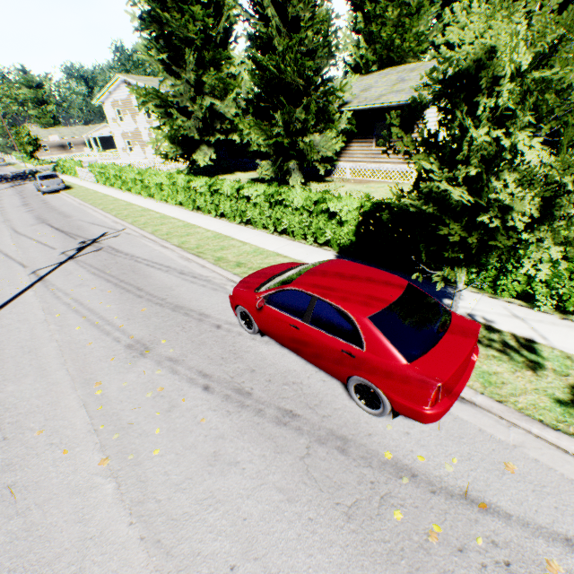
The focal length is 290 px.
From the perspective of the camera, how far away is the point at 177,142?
23.2 meters

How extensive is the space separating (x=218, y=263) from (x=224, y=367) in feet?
15.7

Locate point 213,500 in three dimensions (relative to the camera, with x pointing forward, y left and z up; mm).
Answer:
(3602, 917, -2673)

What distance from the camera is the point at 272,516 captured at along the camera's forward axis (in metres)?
3.41

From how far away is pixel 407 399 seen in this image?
3.81m

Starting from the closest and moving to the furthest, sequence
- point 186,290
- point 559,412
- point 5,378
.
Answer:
point 559,412 → point 5,378 → point 186,290

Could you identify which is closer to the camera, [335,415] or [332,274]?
[335,415]

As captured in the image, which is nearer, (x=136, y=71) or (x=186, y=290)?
(x=186, y=290)

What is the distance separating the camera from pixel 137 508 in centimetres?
359

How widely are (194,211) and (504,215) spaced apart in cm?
1495

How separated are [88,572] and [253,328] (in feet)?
13.2

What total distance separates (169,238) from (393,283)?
10352 mm

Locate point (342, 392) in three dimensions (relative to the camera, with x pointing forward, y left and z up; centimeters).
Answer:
(487, -94, -179)

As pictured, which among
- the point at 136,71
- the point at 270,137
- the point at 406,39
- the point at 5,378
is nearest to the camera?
the point at 5,378

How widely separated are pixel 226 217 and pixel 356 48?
18.5 meters

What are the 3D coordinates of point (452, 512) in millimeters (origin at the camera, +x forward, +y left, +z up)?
(3309, -1908, -2600)

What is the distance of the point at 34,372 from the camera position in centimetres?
586

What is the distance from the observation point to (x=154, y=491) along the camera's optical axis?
3.75m

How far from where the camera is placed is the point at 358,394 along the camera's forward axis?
4496mm

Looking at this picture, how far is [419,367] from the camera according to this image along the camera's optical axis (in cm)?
372

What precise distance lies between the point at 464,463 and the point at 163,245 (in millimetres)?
11651

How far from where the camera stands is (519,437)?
4.00 m

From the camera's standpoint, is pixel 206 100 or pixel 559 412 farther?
pixel 206 100
